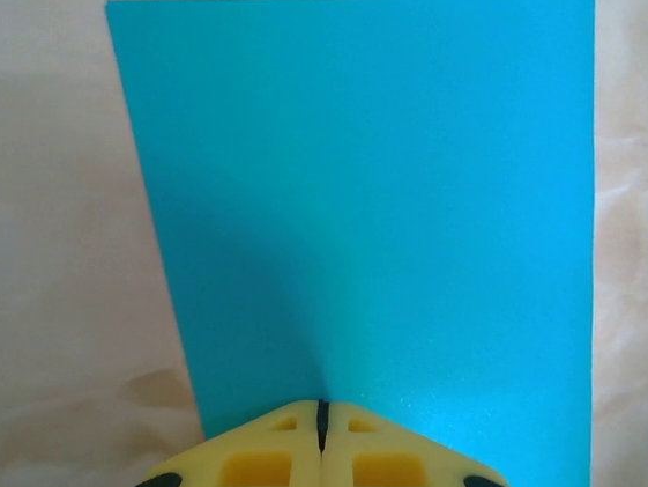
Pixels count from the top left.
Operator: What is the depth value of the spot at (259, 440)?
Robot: 7.3cm
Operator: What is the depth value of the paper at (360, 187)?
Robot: 8.7cm
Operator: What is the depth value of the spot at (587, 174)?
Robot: 11.2cm
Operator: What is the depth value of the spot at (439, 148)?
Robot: 9.3cm
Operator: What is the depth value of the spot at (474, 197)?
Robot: 9.9cm
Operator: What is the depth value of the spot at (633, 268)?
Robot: 12.9cm
